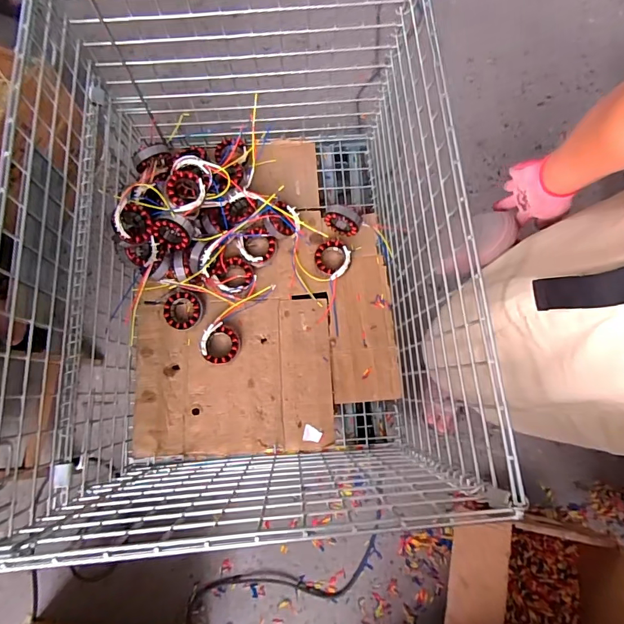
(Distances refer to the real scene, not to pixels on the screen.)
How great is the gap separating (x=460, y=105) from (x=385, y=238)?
1.862ft

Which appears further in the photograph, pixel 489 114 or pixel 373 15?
pixel 489 114

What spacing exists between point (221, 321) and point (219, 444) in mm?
260

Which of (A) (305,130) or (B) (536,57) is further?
(B) (536,57)

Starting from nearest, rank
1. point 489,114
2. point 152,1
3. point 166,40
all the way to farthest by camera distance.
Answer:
1. point 152,1
2. point 166,40
3. point 489,114

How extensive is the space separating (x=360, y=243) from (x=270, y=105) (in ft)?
1.221

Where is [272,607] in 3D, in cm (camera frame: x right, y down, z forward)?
(-9.1, 64.9, 99.7)

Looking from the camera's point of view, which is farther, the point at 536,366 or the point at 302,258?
the point at 302,258

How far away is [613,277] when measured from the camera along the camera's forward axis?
0.368 metres

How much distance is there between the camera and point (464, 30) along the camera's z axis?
1.270 metres

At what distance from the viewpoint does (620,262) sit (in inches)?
14.27

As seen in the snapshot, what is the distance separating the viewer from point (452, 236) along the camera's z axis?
58.5cm

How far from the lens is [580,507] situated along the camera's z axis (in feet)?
3.502

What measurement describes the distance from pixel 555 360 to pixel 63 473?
0.703 m

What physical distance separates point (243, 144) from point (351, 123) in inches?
10.52

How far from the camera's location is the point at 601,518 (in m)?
1.063

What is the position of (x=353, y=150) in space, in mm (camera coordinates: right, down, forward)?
(105, -413, 1070)

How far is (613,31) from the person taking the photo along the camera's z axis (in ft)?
4.142

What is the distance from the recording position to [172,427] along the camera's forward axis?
0.921m

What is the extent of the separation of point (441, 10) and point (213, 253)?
108.5cm

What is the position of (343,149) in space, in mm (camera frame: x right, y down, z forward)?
(79, -416, 1068)

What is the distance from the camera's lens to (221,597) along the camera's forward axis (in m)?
0.990

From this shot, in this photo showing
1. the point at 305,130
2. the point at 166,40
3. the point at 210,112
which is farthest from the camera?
the point at 305,130
